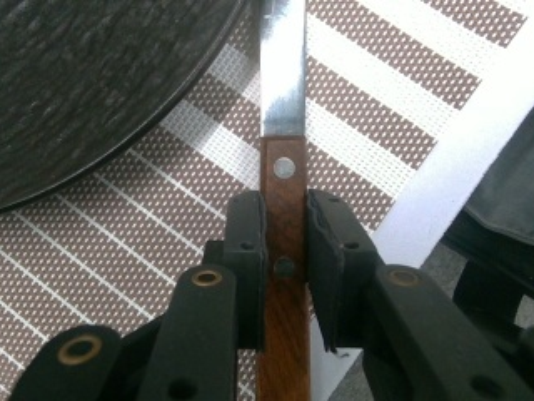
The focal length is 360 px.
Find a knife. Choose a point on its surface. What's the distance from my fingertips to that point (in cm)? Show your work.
Where the fingertips would meet: at (276, 224), depth ~ 11.4 cm
Knife: at (282, 361), depth ~ 8.8 cm
Forward = object depth - fingertip depth = 8.8 - 11.4 = -2.6 cm
Right of the fingertips ~ -0.1 cm
Down from the fingertips ~ 3.2 cm
Straight-line distance = sqrt(forward**2 + right**2 + down**2) = sqrt((-2.6)**2 + (-0.1)**2 + 3.2**2) = 4.1 cm
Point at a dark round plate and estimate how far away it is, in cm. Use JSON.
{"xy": [35, 82], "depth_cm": 10.5}
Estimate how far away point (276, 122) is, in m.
0.096
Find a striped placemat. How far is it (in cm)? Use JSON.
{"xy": [74, 261], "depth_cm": 11.5}
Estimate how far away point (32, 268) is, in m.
0.116
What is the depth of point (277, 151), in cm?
9.3
